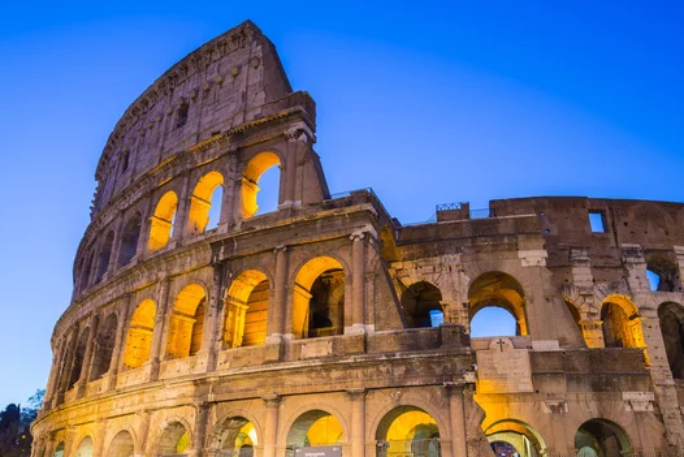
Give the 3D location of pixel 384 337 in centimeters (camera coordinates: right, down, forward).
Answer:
(95, 244, 1276)

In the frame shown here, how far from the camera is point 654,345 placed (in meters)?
16.2

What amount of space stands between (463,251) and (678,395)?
280 inches

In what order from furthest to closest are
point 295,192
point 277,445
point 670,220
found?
point 670,220 → point 295,192 → point 277,445

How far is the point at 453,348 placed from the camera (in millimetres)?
12014

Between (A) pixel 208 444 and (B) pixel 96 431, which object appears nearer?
(A) pixel 208 444

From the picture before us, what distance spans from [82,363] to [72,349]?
1413mm

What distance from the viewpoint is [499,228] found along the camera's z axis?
1632 centimetres

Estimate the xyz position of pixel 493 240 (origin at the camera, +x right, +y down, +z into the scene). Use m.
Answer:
(4.31, 0.33, 16.09)

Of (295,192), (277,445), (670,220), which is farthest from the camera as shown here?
(670,220)

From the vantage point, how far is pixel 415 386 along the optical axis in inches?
476

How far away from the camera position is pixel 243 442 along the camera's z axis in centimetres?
1625

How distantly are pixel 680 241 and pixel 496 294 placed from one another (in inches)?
247

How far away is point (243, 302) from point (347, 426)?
4766mm

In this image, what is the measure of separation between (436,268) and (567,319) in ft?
12.3

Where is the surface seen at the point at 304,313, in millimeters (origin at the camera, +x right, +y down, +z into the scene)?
(-930, 2124, 14409)

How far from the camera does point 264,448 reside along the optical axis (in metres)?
12.6

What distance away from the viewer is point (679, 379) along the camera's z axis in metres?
15.9

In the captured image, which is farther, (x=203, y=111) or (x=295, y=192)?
(x=203, y=111)

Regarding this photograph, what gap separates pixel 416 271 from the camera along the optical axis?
16493 mm

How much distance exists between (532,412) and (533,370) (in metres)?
1.02

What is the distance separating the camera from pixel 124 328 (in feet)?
56.5
